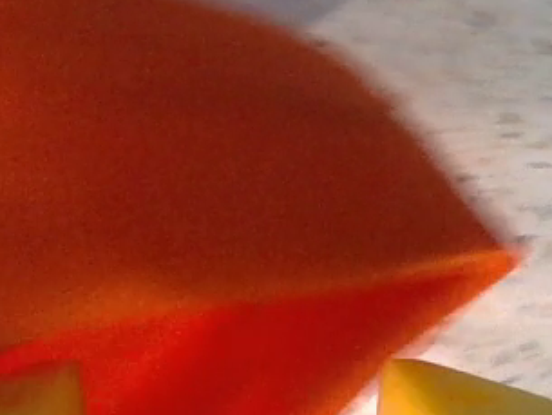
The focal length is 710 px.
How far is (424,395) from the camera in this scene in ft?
0.268

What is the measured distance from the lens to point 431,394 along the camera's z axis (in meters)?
0.082

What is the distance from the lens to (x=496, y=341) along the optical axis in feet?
0.544

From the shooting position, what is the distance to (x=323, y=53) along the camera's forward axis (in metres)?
0.152

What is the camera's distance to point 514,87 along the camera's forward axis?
0.152 metres

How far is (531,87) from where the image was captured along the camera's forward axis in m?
0.151

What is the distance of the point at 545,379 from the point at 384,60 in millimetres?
79

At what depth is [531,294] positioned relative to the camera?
0.161 metres

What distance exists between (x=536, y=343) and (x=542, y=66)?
6.1cm

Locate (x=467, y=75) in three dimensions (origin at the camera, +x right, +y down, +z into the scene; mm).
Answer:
(41, -29, 154)

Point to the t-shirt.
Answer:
(236, 308)

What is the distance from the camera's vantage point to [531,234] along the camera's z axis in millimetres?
159

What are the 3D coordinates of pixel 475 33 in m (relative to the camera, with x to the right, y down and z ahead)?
(0.042, -0.037, 0.152)
